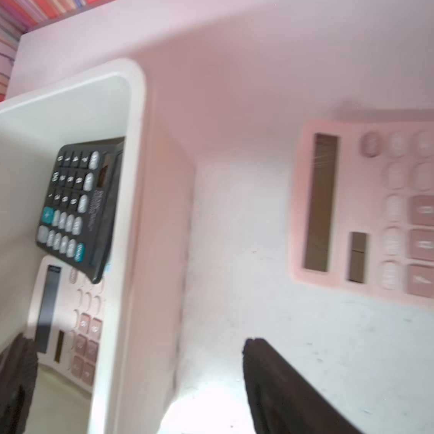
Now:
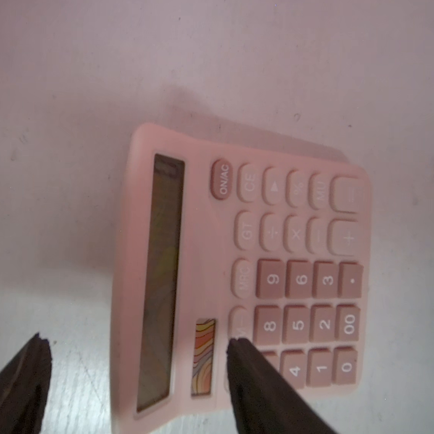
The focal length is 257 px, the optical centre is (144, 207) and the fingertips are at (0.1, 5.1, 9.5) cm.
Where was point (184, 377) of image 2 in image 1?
[340, 266]
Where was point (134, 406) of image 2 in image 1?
[300, 263]
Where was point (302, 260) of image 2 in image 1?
out of view
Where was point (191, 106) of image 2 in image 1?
[354, 106]
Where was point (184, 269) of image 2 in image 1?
[338, 200]
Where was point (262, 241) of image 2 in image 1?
[414, 183]
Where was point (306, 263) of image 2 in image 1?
out of view
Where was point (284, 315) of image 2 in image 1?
out of view
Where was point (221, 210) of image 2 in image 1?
[371, 164]
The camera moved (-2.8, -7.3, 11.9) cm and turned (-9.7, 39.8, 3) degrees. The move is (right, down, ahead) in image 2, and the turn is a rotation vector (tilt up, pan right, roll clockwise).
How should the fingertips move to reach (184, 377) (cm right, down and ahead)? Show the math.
In image 1: (340, 266)
Lens distortion: small
Without the rotation = (340, 266) rotated by (9.7, -39.8, -3) degrees = (132, 209)
Shift in y = 209 - 377 = -168 px
Pixels from centre = 209 - 207 = 2 px
Depth = (focal length · move down - pixels from centre · move ahead) / shift = (257 · (-7.3) - 2 · 11.9) / (-168) = (-1876.1 - 23.8) / (-168) = -1899.9 / (-168) = 11.3 cm
Right of the camera ≈ 1.8 cm
Down from the camera ≈ 7.0 cm
Offset = (right, down, depth) - fingertips = (1.8, 7.0, 11.3) - (0.1, 5.1, 9.5) = (1.7, 1.9, 1.8) cm
Between the fingers? no
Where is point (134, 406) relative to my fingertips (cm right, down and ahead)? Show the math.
In image 1: (300, 263)
Lens distortion: small
Without the rotation = (300, 263) rotated by (9.7, -39.8, -3) degrees = (105, 210)
Shift in y = 210 - 406 = -196 px
Pixels from centre = 210 - 207 = 3 px
Depth = (focal length · move down - pixels from centre · move ahead) / shift = (257 · (-7.3) - 3 · 11.9) / (-196) = (-1876.1 - 35.7) / (-196) = -1911.8 / (-196) = 9.8 cm
Right of the camera ≈ -0.3 cm
Down from the camera ≈ 7.1 cm
Offset = (right, down, depth) - fingertips = (-0.3, 7.1, 9.8) - (0.1, 5.1, 9.5) = (-0.4, 2.0, 0.3) cm
Between the fingers? no
